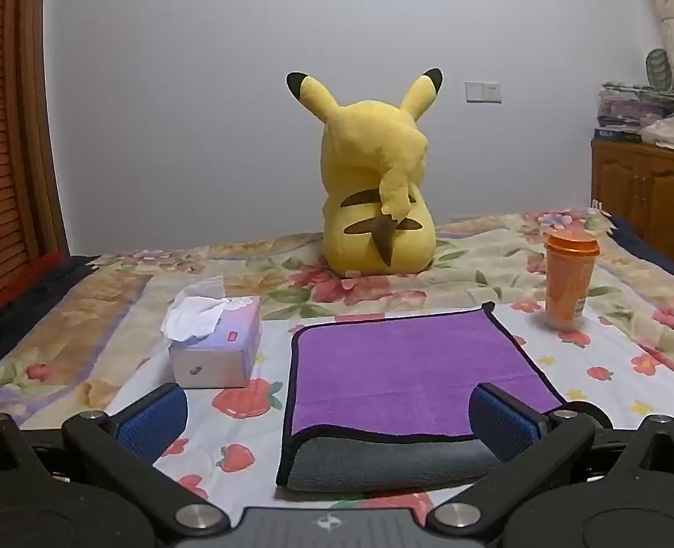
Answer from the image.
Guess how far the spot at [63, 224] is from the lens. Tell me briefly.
Relative to the camera, the spot at [63, 224] sits at a depth of 176 centimetres.
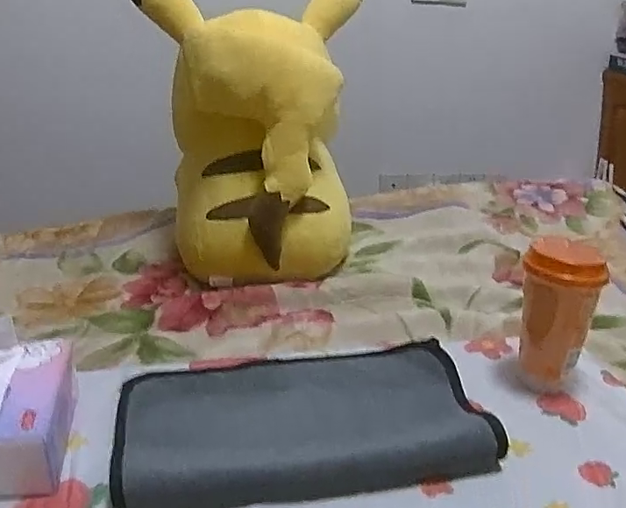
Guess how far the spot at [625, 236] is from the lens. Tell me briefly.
Relative to the camera, the spot at [625, 236] sits at a depth of 107 centimetres.
